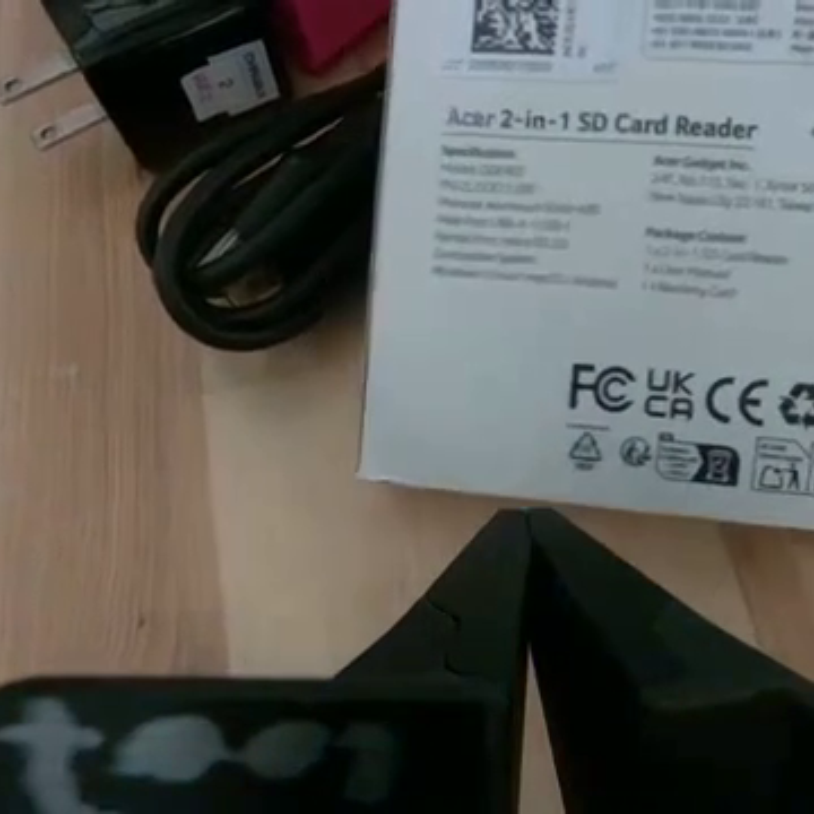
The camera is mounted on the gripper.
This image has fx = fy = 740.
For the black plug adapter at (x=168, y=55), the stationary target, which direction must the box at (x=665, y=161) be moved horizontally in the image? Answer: left
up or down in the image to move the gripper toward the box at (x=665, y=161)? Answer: up
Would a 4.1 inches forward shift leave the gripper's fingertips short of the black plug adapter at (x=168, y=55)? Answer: No.
